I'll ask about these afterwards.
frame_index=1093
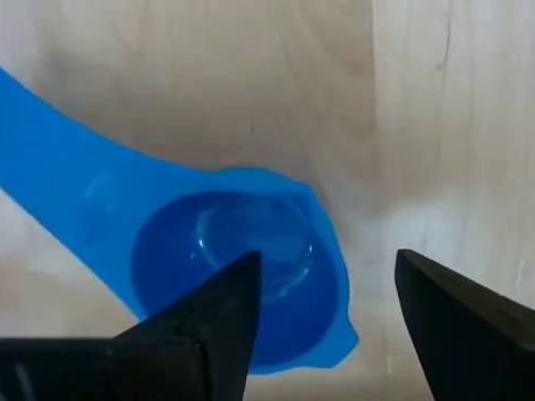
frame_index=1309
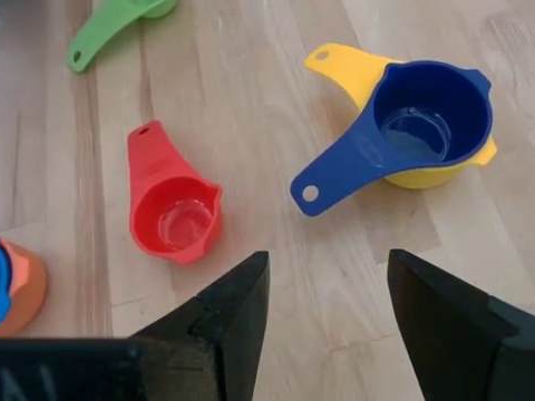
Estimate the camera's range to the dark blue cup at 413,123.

~25.4cm

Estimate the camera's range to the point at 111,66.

~33.3cm

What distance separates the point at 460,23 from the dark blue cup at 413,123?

~11.9cm

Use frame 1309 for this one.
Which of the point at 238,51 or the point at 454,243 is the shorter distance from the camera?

the point at 454,243

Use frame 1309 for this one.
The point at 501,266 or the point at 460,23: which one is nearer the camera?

the point at 501,266

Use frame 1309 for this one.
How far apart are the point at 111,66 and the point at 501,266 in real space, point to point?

~35.1cm

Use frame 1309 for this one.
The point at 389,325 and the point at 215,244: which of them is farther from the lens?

the point at 215,244

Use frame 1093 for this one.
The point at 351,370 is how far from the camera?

~15.0cm

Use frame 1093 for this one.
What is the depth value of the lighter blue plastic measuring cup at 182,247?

~13.1cm

